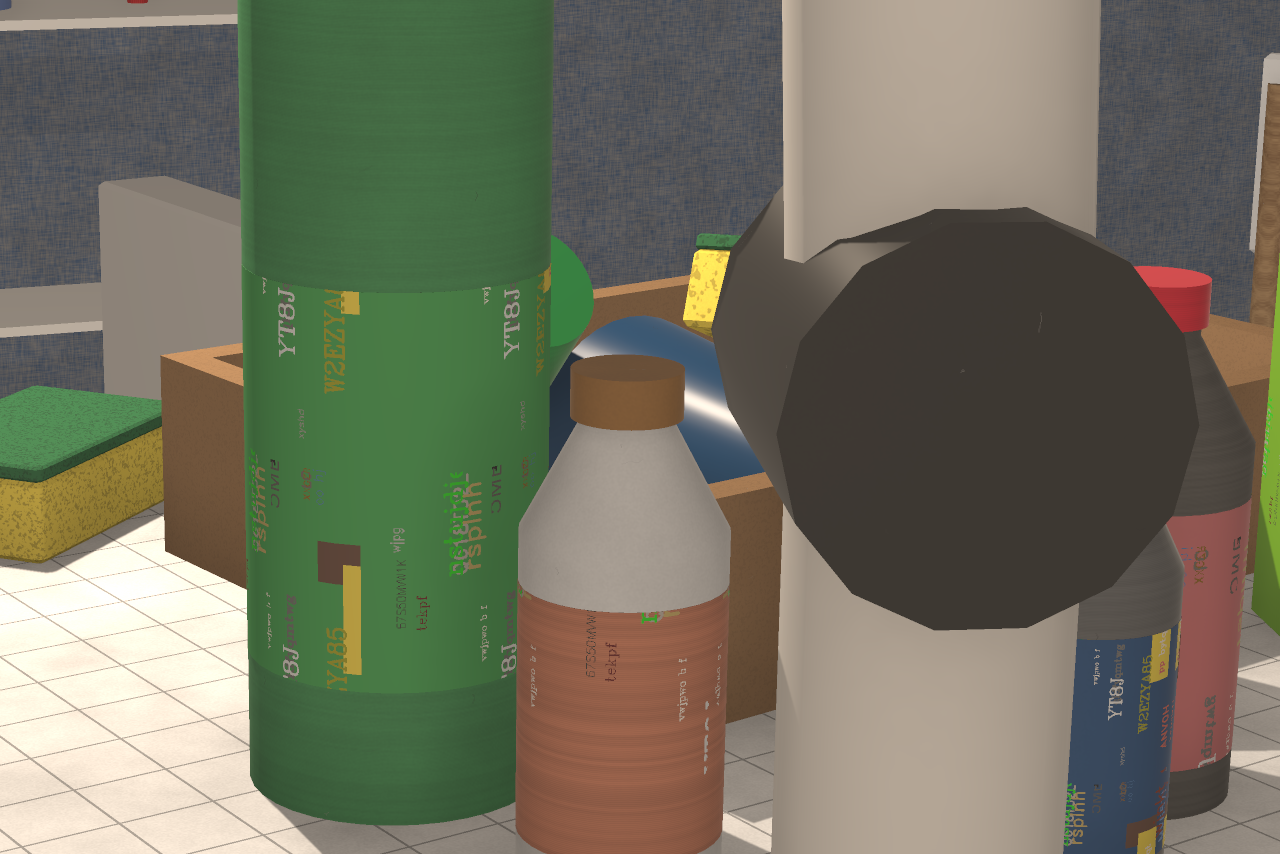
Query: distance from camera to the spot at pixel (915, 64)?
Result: 550 mm
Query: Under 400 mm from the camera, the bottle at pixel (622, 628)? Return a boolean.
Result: false
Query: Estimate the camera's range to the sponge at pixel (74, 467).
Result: 1037 mm
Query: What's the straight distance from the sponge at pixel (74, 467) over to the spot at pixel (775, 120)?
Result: 2552 mm
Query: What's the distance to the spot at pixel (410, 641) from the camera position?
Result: 783 mm
